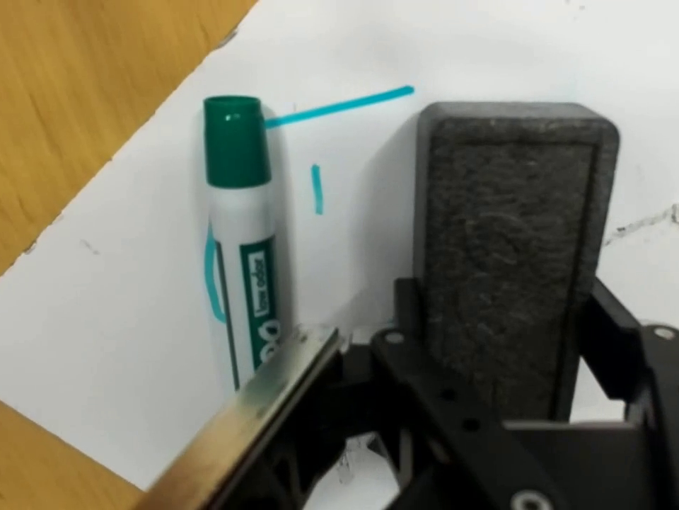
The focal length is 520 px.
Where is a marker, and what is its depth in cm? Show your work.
Location: (238, 165)
Edges: (216, 243), (273, 240)
Span in the image = √((273 − 216)² + (243 − 240)²) = 57 px
Actual span ≈ 1.6 cm
Depth = focal length × actual span / span in the image = 520 × 1.6 / 57 = 14.6 cm
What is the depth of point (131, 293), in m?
0.18
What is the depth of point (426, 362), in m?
0.11
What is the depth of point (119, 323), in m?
0.18
